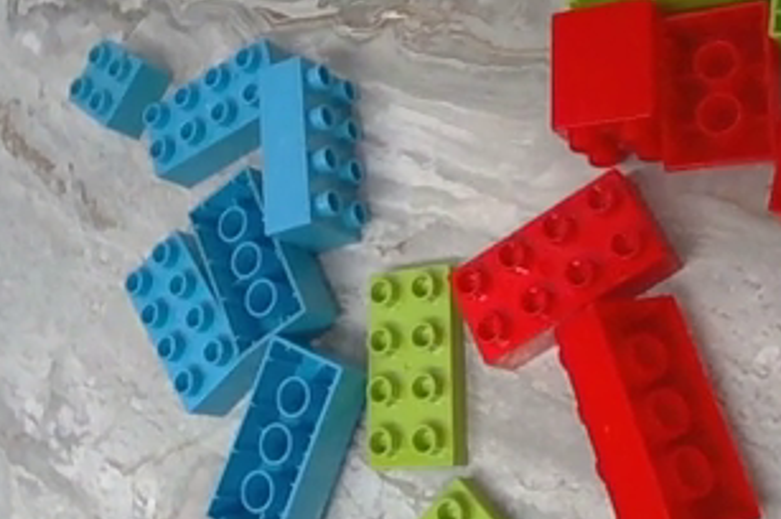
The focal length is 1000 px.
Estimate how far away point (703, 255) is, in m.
0.293
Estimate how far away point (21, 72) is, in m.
0.488
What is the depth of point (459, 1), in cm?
36.6
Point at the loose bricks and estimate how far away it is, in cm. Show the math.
Pixel: (611, 268)
Opposite edges: (466, 322), (652, 217)
Size in pixels = √((652 - 466)² + (322 - 217)²) = 214 px
Real size ≈ 6.5 cm
Distance from the camera = focal length · real size / size in pixels = 1000 · 6.5 / 214 = 30.4 cm
